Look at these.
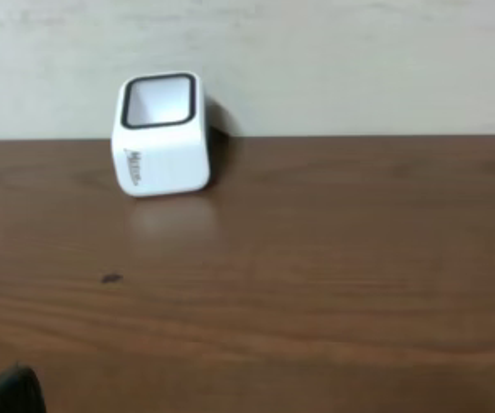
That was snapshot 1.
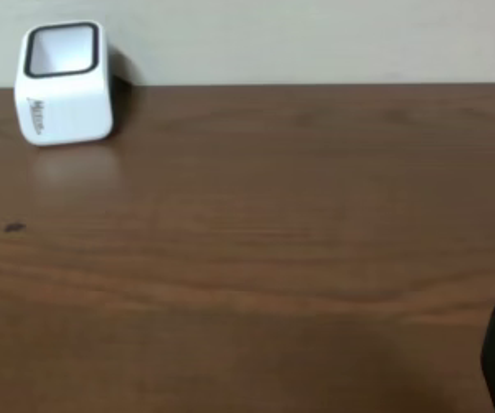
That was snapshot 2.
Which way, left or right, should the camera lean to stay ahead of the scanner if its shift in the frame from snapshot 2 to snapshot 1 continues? Right
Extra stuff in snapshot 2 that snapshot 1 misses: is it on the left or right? Right
